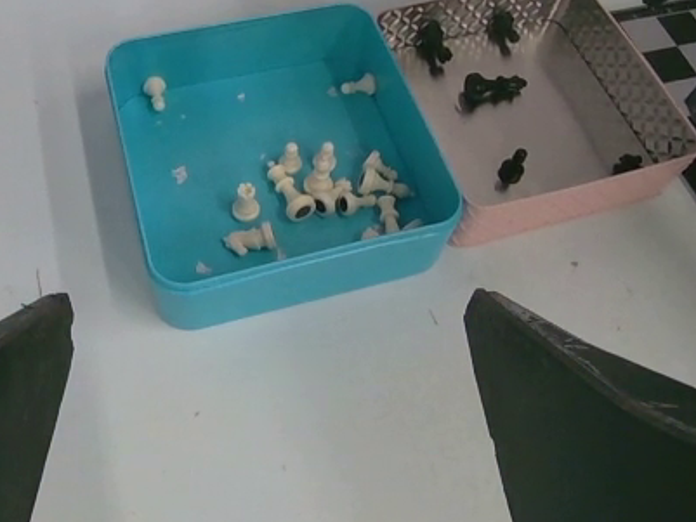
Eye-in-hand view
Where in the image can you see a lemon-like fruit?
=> No lemon-like fruit in view
Give the pixel coordinates of a blue tray.
=> 238,123
